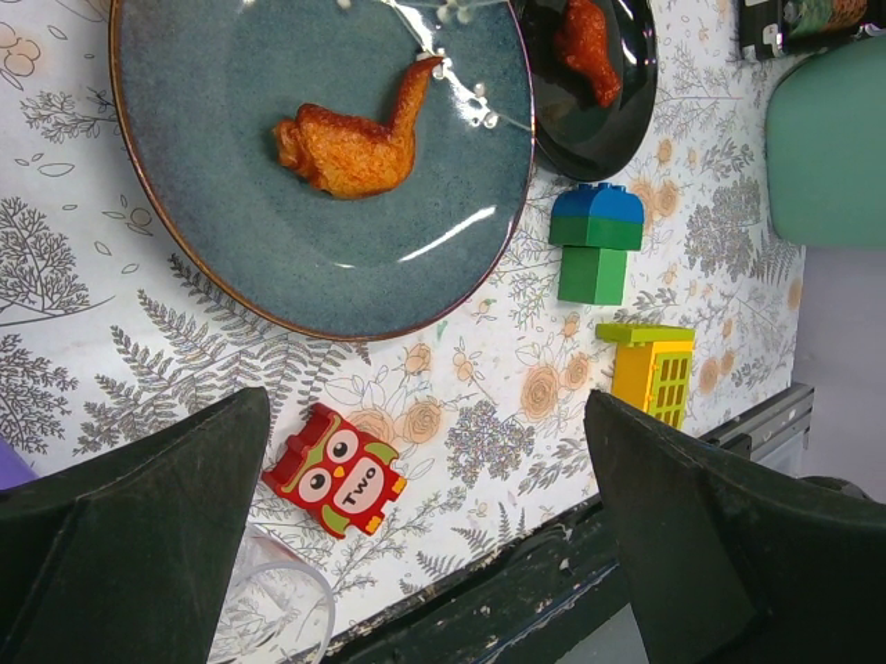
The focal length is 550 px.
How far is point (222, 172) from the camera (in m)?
0.224
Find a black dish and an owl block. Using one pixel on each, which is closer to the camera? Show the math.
Black dish: at (589, 141), depth ≈ 36.8 cm
Owl block: at (334, 471), depth ≈ 27.4 cm
Compare the depths: 27.4 < 36.8
Answer: owl block
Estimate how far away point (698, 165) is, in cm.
47.6
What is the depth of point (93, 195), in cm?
20.9
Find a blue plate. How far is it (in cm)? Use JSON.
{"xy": [208, 72], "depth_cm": 21.5}
